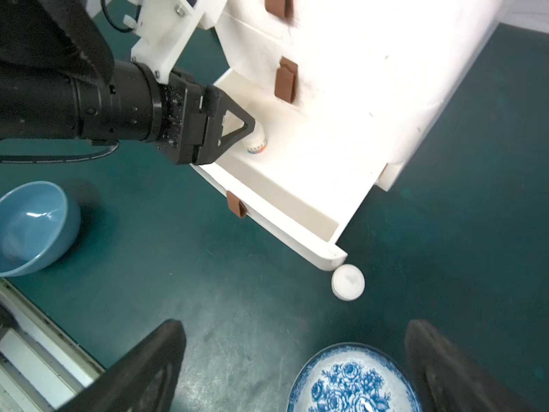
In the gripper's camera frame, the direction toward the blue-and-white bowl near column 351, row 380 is down.
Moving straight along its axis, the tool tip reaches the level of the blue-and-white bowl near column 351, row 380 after 7.1 cm.
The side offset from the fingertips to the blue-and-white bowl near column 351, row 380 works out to 6.2 cm right.
